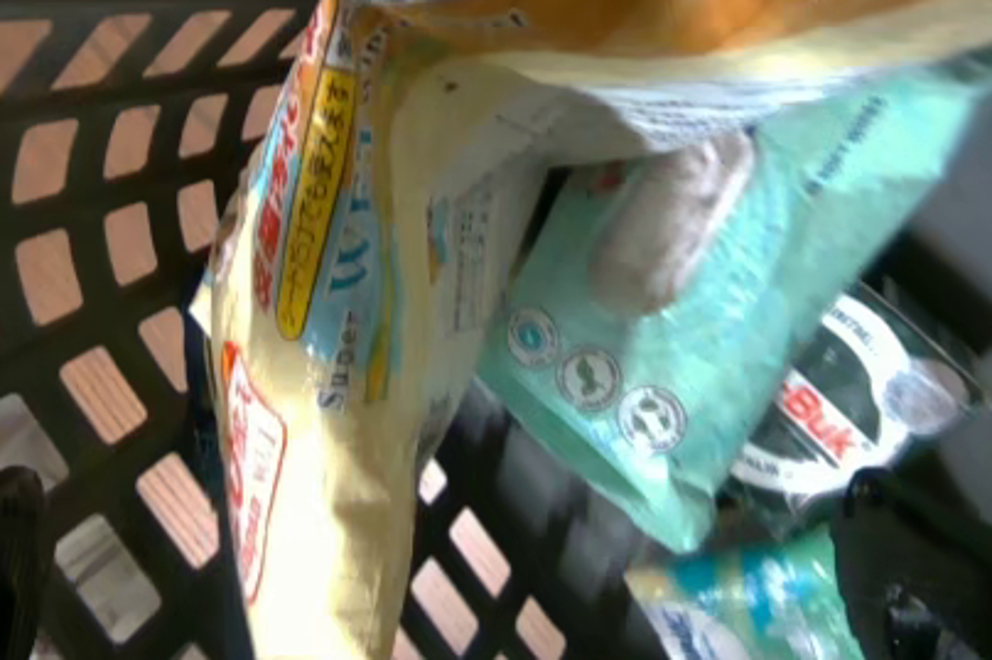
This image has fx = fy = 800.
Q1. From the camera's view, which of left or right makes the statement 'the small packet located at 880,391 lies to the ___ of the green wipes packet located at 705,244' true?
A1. right

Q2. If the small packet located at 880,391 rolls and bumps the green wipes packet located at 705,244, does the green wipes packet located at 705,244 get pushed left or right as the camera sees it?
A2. left

